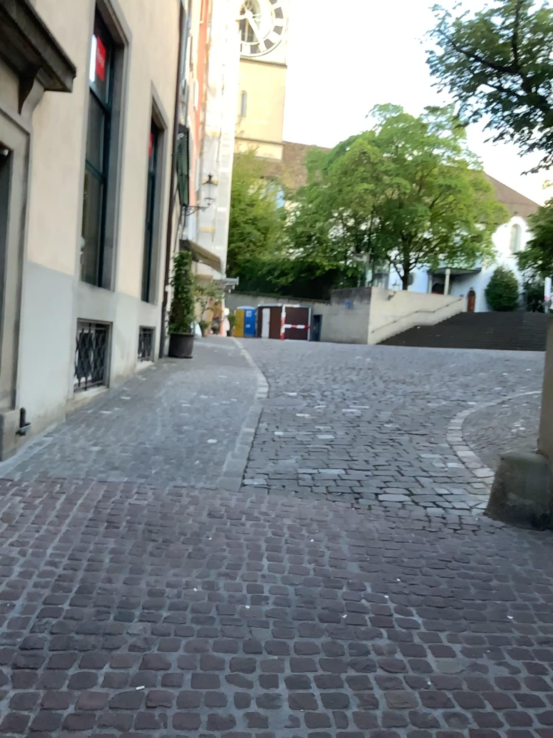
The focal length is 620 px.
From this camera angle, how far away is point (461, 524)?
4.02 m

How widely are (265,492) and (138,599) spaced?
1799 millimetres

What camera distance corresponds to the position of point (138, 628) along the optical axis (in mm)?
2553

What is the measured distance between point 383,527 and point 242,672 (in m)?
1.82

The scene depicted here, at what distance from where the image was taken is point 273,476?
4.86 metres

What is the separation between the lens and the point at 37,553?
319 cm

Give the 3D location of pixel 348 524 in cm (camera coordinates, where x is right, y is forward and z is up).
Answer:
(47, 394, -105)

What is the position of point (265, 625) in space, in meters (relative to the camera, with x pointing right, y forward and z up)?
(-0.04, 2.64, -1.13)

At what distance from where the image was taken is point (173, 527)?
3672mm

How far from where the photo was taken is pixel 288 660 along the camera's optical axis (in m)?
2.39

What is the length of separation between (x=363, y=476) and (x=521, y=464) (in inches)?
49.9

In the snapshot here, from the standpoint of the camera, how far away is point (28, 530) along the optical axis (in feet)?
11.4

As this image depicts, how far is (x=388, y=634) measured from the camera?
2.63 meters

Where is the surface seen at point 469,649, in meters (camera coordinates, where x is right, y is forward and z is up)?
(0.80, 2.55, -1.19)

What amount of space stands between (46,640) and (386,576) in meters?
1.67

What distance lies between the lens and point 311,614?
277cm
